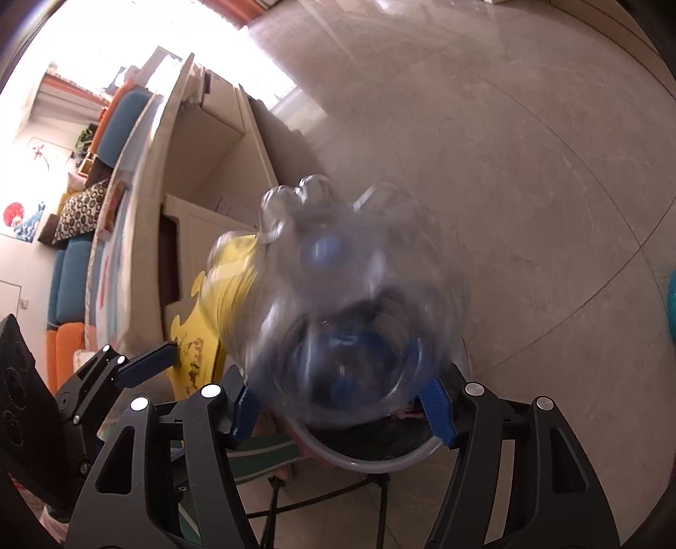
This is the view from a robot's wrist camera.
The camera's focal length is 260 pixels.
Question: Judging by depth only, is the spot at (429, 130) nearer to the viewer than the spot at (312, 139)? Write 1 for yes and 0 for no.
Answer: 1

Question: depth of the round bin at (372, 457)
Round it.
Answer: 26cm

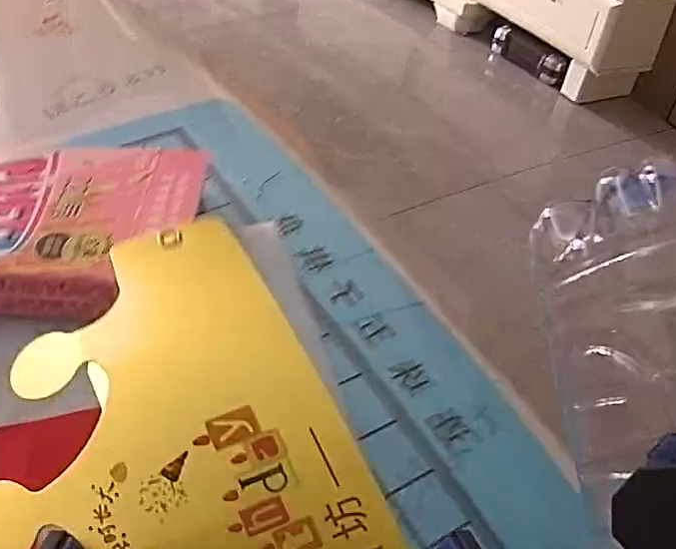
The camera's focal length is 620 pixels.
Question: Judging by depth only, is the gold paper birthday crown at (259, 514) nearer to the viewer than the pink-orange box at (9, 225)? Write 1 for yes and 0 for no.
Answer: 1

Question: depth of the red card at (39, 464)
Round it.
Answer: 18cm

